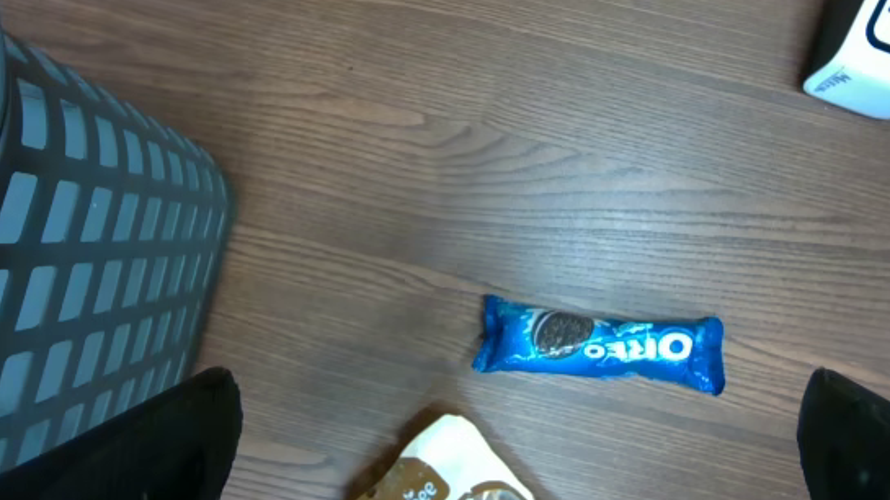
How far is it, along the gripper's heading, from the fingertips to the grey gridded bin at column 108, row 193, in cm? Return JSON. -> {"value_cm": 14.6}
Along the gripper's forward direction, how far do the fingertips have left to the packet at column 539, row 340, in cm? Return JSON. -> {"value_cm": 24.2}
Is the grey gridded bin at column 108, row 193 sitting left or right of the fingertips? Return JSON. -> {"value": "left"}
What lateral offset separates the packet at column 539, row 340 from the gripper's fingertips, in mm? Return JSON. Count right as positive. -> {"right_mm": 20}
